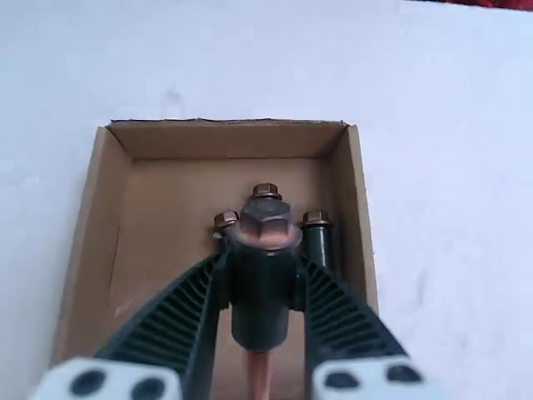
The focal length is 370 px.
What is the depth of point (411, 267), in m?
0.23
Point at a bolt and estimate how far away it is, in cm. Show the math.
Position in the image: (267, 191)
Opposite edges: (253, 189), (278, 191)
Size in pixels = sqrt((278 - 253)^2 + (191 - 189)^2) = 25 px
Physical size ≈ 1.6 cm
Depth = focal length * physical size / size in pixels = 370 * 1.6 / 25 = 23.7 cm
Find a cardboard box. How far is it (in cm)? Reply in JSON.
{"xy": [161, 177], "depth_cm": 25.1}
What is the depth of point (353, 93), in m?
0.28
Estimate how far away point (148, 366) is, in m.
0.08
